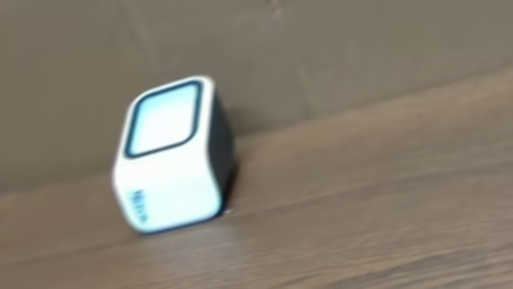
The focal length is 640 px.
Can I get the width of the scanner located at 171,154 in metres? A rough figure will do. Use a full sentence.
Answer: To fit around the scanner located at 171,154, the fingers should spread 0.11 m.
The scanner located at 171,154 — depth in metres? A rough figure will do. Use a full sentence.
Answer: The scanner located at 171,154 appears at a camera distance of 0.53 m.
